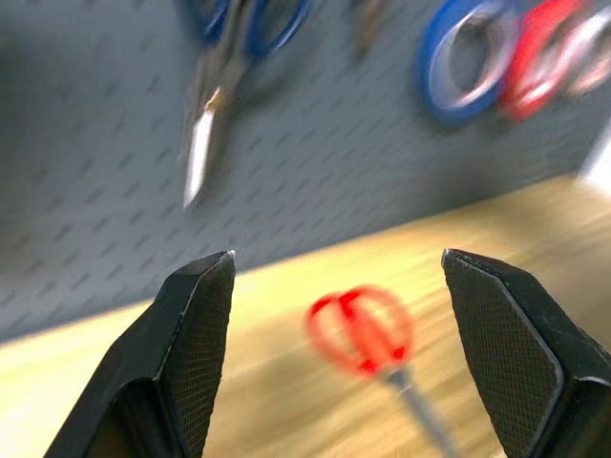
pixel of the scissors:
x=363, y=329
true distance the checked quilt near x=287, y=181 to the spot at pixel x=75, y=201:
Not in the image
